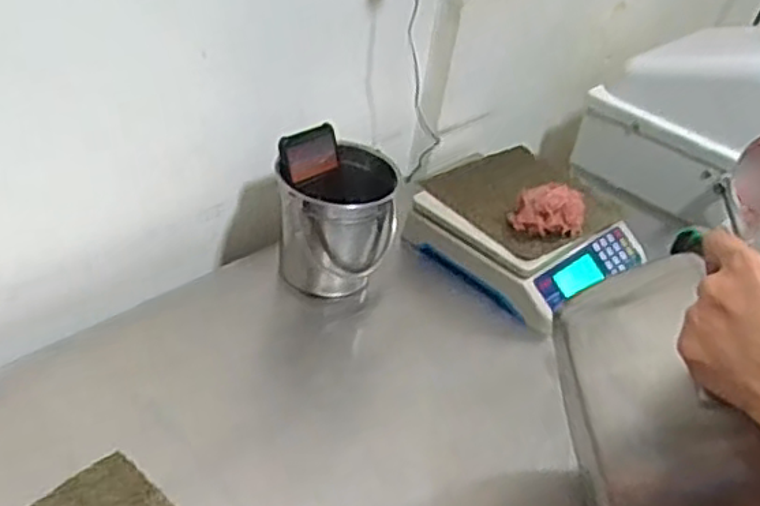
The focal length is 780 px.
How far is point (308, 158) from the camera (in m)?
0.865
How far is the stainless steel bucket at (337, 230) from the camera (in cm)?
89.4
